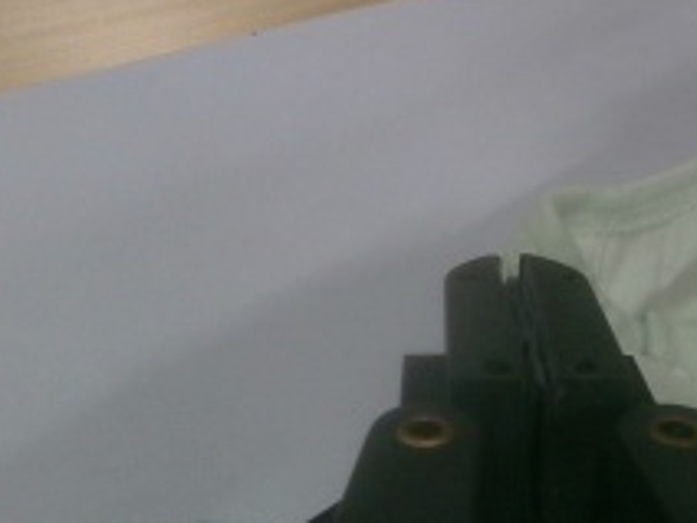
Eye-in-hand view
The surface at (185,455) is how far from the camera? Use cm.
15.3 centimeters
how far is it the surface at (149,320) to the surface at (83,268)
Use cm.
2.3 centimeters
The surface at (195,202) is less than 40 centimeters from camera, true?
Yes
I'd like the distance from the camera to the surface at (649,129). Use cm.
23.6 centimeters
The surface at (251,347) is how far from the camera? Use cm.
17.0 centimeters
How far is the surface at (149,320) from me, looking through this camera? Use cm.
17.3 centimeters
From the surface at (31,93), how far is the surface at (649,129)? Use cm.
19.5 centimeters
Which is further off, the surface at (31,93) or the surface at (83,268)?
The surface at (31,93)
